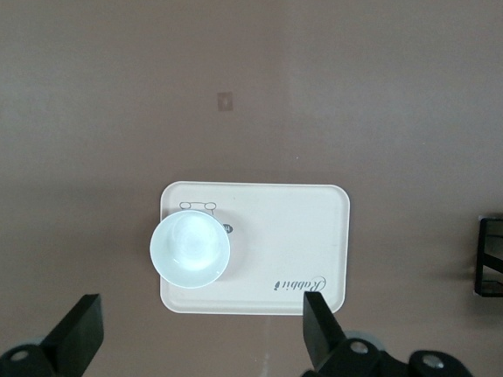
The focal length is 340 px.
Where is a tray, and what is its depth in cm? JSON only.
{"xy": [286, 228], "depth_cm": 55.9}
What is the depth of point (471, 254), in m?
0.56
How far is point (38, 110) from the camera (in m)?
0.54
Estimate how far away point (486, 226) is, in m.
0.55
